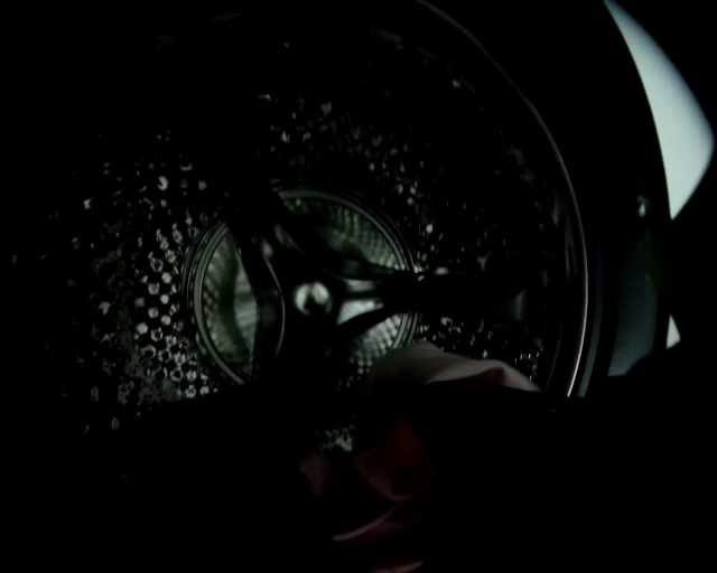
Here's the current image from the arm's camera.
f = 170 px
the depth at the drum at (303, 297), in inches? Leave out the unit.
14.2
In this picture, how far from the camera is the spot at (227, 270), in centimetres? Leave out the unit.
28.6
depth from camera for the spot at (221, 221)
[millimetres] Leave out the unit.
263
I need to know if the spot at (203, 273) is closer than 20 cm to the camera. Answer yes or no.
no
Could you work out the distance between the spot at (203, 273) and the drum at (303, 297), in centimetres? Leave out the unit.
21.8
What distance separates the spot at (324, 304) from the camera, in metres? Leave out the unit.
0.378
